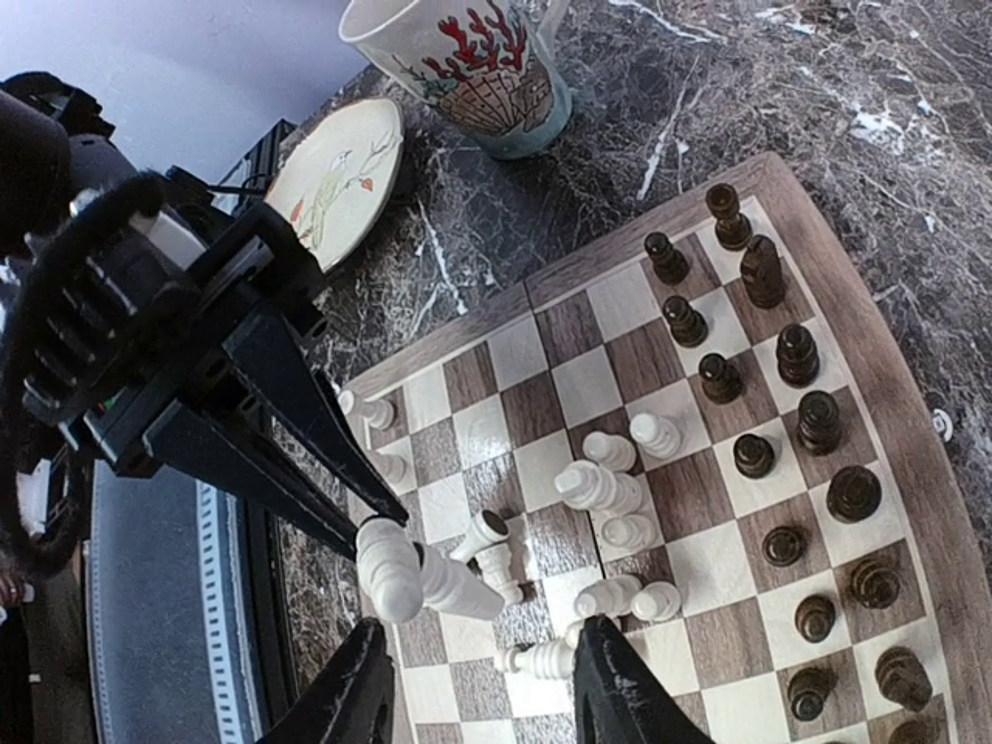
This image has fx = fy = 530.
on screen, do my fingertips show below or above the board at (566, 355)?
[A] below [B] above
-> A
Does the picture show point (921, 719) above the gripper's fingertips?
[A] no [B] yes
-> A
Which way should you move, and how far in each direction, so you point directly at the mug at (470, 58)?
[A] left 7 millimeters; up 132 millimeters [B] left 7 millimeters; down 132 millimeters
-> A
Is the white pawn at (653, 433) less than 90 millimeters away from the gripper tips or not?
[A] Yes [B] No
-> B
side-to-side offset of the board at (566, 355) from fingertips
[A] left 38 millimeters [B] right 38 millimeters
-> B
